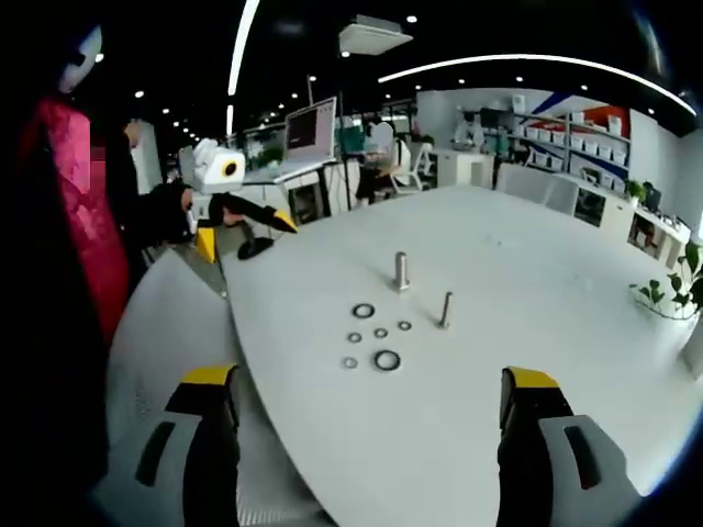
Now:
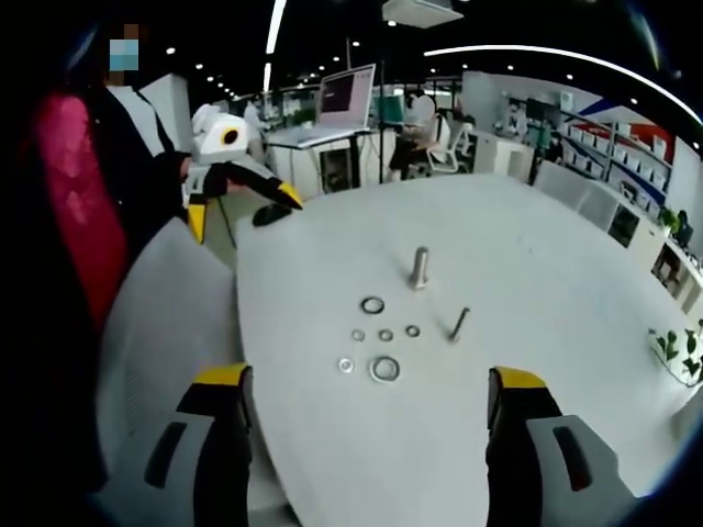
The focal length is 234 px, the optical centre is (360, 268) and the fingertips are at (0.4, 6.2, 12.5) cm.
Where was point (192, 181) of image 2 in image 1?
[198, 209]
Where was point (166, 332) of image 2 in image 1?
[172, 349]
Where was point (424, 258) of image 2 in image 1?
[403, 262]
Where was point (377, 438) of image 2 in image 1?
[391, 422]
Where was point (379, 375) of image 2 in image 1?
[381, 366]
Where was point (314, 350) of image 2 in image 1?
[317, 355]
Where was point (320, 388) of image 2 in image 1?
[328, 386]
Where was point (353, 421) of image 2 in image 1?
[364, 410]
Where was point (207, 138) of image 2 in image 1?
[209, 170]
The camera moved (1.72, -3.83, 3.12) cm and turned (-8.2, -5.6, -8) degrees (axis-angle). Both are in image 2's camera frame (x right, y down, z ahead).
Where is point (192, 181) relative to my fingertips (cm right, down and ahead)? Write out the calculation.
Same point in image 1: (198, 209)
Lens distortion: too large to triangulate
Estimated depth ~ 20.4 cm
Right of the camera ~ -19.4 cm
Down from the camera ~ -10.0 cm
From the fingertips = (right, down, depth) - fingertips = (-19.4, -10.0, 20.4) - (0.4, 6.2, 12.5) = (-19.8, -16.2, 7.9) cm
Would closing now pinch that exact spot? no
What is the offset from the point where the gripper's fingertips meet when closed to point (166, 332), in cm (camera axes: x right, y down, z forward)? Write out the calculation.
Same point in image 1: (172, 349)
Lens distortion: too large to triangulate
Estimated depth ~ 20.4 cm
Right of the camera ~ -23.9 cm
Down from the camera ~ 7.9 cm
From the fingertips = (right, down, depth) - fingertips = (-23.9, 7.9, 20.4) - (0.4, 6.2, 12.5) = (-24.3, 1.7, 7.9) cm
Would closing now pinch that exact spot? no
